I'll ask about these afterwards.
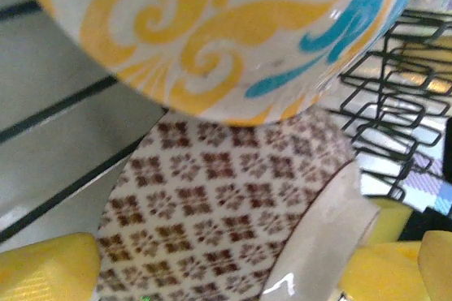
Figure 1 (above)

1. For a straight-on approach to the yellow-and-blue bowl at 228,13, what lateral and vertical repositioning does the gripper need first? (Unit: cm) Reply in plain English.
Adjust 0.6 centimetres to the left and 6.6 centimetres up.
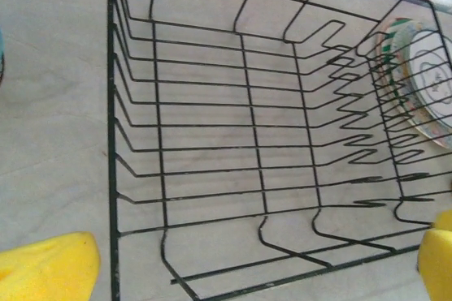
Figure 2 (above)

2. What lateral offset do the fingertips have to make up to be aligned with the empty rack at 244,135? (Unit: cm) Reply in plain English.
For the empty rack at 244,135: 1.4 centimetres to the left.
